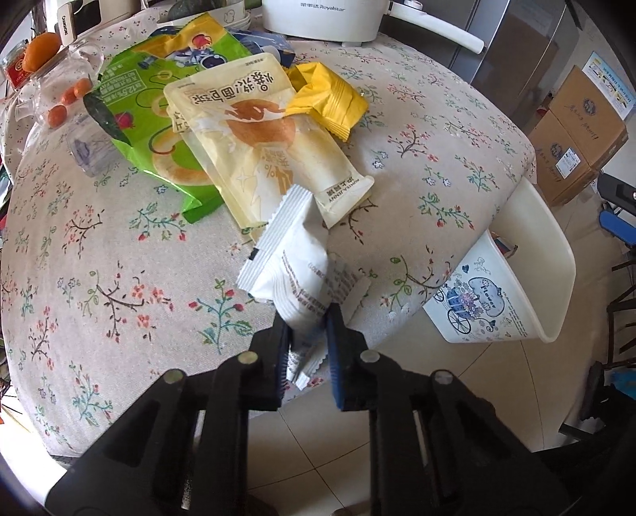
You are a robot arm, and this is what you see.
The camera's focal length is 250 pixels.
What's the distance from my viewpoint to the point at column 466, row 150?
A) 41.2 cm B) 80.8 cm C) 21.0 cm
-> C
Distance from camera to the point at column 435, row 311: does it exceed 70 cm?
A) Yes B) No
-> B
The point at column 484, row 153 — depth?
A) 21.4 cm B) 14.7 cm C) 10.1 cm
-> A
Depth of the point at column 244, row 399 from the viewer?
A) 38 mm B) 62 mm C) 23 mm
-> B
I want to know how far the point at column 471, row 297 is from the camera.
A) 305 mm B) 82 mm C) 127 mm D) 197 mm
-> A
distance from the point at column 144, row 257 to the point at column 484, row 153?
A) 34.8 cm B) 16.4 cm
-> A
